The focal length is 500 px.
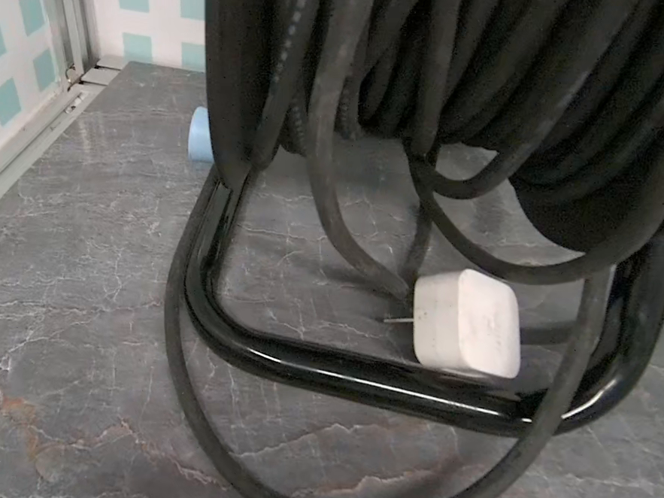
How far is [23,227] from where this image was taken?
258 mm

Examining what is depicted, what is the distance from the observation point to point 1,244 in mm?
245

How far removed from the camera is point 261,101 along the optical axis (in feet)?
0.528

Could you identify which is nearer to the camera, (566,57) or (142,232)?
(566,57)

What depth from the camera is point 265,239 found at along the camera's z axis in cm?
28.8

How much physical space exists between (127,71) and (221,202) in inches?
7.86

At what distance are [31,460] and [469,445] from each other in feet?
0.580

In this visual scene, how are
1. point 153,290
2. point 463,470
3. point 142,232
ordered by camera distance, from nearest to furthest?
point 463,470, point 153,290, point 142,232

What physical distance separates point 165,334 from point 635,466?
0.195 m

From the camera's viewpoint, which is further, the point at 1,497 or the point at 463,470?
the point at 463,470

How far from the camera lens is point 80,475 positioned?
0.178 m

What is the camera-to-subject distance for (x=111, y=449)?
18.8 centimetres

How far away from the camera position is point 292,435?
0.690ft

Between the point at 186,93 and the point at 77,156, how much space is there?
110 mm

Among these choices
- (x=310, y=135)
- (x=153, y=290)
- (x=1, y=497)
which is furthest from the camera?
(x=153, y=290)

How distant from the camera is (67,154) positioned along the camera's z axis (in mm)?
310

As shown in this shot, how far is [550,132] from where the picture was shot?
0.560 ft

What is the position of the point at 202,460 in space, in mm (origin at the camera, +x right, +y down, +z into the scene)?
(-52, 79, 195)

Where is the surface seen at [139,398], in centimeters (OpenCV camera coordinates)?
(-8.3, 6.1, 20.5)

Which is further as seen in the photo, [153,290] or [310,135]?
[153,290]

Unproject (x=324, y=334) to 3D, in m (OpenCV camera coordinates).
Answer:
(-0.006, 0.038, 0.249)

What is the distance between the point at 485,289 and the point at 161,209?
17.7 centimetres

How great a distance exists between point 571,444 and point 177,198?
8.80 inches
